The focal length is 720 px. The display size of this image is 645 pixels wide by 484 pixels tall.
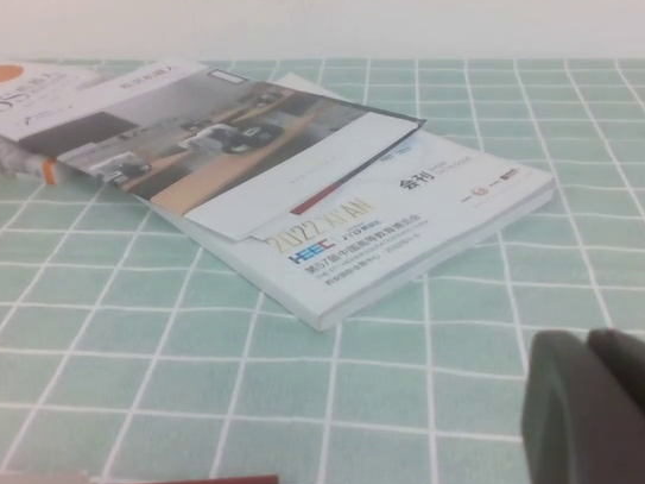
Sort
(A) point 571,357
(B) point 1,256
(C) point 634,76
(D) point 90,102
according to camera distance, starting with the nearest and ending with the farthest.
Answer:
(A) point 571,357, (B) point 1,256, (D) point 90,102, (C) point 634,76

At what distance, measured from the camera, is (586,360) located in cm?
10.1

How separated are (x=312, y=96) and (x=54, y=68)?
278mm

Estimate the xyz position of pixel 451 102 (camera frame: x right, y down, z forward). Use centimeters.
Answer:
(11.6, -12.5, 65.0)

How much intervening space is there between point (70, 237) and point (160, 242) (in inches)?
2.55

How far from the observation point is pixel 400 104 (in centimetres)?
65.2

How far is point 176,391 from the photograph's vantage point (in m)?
0.35

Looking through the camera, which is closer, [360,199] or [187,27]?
[360,199]

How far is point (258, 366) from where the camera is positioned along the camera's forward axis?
0.37 m

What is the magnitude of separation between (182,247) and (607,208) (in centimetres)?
28.3

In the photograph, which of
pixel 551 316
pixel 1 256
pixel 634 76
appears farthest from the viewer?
pixel 634 76

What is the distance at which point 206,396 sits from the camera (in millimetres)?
352

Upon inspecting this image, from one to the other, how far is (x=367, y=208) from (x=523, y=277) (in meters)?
0.11

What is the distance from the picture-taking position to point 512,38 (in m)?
0.73

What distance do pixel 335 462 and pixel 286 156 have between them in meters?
0.27

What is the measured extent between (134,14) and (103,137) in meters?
0.24

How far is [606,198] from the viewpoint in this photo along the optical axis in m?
0.50

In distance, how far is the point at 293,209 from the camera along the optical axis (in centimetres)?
46.9

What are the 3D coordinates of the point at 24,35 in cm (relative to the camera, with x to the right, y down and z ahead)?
(-32.2, -22.3, 77.1)

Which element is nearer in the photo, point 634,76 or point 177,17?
point 634,76

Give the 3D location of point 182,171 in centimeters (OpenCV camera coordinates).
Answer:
(-10.0, -5.0, 50.8)

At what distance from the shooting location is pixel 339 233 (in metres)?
0.45

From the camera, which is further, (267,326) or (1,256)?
(1,256)
